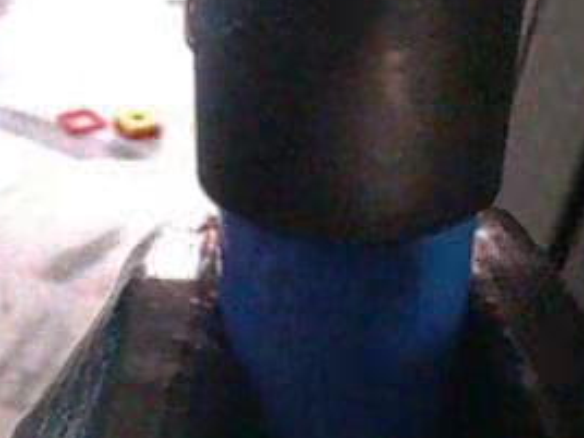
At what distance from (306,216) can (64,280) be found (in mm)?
1232

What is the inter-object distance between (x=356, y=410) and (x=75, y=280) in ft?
4.018

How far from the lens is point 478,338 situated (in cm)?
7.0

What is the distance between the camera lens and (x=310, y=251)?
2.44 inches

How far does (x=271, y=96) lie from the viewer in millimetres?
59

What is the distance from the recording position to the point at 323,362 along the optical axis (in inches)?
2.57

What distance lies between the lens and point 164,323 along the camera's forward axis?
0.068m

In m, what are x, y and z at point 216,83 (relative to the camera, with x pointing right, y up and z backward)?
(-0.005, 0.010, -0.062)

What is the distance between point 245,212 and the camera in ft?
0.207

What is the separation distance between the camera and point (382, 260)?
6.2cm

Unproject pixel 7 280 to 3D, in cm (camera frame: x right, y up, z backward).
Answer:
(-39.9, -8.5, -123.1)

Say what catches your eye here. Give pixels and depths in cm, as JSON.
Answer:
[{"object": "blue broom handle", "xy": [347, 343], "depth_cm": 6.4}]

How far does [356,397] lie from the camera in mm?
66
